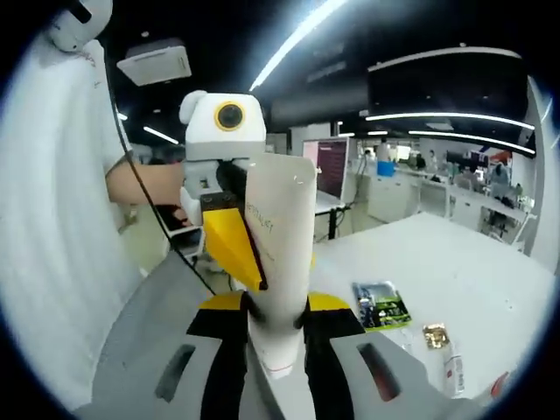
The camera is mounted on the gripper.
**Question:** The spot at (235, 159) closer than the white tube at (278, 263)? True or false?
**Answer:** False

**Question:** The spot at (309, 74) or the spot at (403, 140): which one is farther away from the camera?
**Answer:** The spot at (403, 140) sits farther back.

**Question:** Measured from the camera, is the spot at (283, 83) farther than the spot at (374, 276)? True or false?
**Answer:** True

